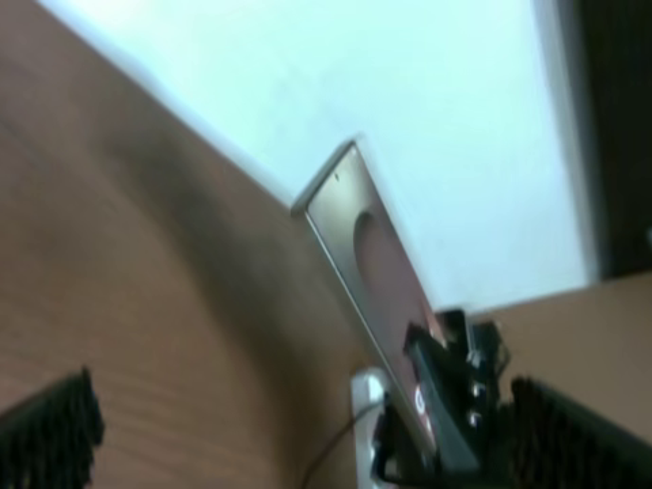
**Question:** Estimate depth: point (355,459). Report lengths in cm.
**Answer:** 62.5 centimetres

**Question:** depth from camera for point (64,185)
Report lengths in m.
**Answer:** 0.336 metres

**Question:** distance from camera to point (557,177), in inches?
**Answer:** 24.4 inches

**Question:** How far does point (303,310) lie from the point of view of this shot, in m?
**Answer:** 0.608 metres

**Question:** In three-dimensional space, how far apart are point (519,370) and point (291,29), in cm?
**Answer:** 78.8 centimetres

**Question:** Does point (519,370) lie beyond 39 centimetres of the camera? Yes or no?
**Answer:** yes

